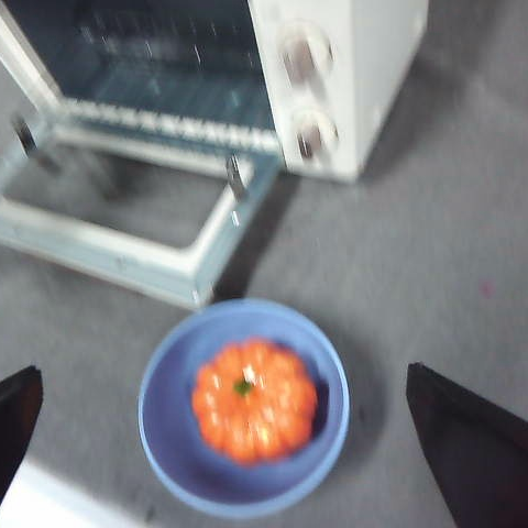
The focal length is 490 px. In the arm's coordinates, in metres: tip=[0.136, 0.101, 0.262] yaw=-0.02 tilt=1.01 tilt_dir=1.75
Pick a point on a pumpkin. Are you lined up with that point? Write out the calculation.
Pumpkin: pixel (252, 399)
Where the gripper would land if lowered vertically: (337, 522)
Gap right in the image ≈ -0.038 m
Gap up in the image ≈ 0.062 m
Image right, in the arm's axes = (cos(yaw), sin(yaw)) = (cos(-0.02), sin(-0.02)) = (1.000, -0.020)
Image up, in the arm's axes = (-sin(yaw), cos(yaw)) = (0.020, 1.000)
Move = gap right * image right + gap up * image up = -0.038 * (1.000, -0.020) + 0.062 * (0.020, 1.000) = (-0.037, 0.063) m
Goal = tip + move = (0.136, 0.101) + (-0.037, 0.063) = (0.099, 0.164) m
Distance to move = sqrt((-0.037)^2 + 0.063^2) = 0.073 m
Lined up (within 0.02 m)? 0.073 >= 0.02, so no
